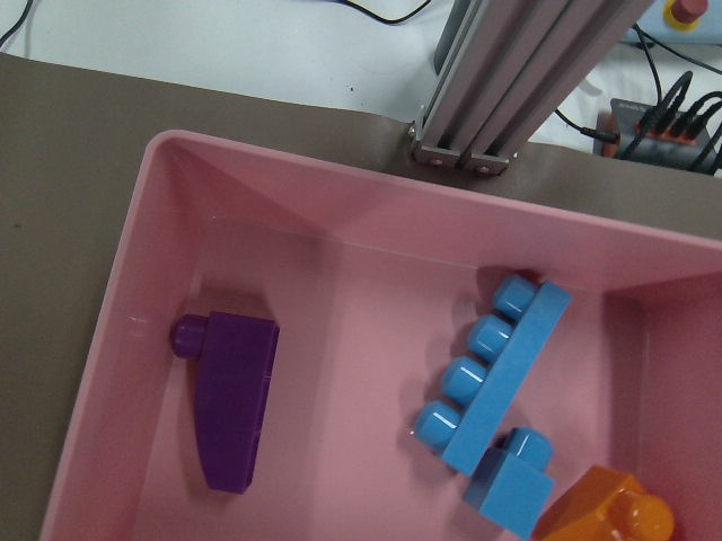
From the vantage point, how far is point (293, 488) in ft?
1.037

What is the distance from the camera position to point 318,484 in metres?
0.318

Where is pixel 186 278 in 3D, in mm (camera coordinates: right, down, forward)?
(-108, 3, 325)

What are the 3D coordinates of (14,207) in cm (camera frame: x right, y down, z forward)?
(-22.4, -4.2, 33.7)

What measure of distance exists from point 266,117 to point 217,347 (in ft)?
0.550

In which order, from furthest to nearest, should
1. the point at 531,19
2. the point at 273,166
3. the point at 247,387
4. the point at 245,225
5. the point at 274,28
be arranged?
the point at 274,28, the point at 245,225, the point at 247,387, the point at 273,166, the point at 531,19

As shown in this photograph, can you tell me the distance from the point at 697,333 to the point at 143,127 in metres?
0.378

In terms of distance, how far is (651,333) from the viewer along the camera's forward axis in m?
0.355

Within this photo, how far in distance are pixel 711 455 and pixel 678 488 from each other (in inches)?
1.25

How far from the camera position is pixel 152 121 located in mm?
359

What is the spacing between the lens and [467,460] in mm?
300

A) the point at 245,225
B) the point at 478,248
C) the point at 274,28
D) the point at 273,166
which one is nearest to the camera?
the point at 273,166

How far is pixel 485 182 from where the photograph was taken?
0.371m

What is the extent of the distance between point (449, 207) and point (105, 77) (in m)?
0.262

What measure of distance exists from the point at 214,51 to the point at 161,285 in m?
0.303

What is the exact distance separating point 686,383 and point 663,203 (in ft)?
0.456

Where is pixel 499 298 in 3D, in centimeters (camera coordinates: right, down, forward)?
(8.8, 1.6, 33.6)

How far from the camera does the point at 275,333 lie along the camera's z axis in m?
0.309

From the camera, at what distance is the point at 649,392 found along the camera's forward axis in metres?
0.346

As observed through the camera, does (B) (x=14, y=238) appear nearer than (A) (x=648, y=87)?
Yes

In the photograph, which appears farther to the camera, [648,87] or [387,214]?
[648,87]

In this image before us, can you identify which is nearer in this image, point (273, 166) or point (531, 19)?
point (531, 19)

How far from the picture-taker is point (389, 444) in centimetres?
32.8
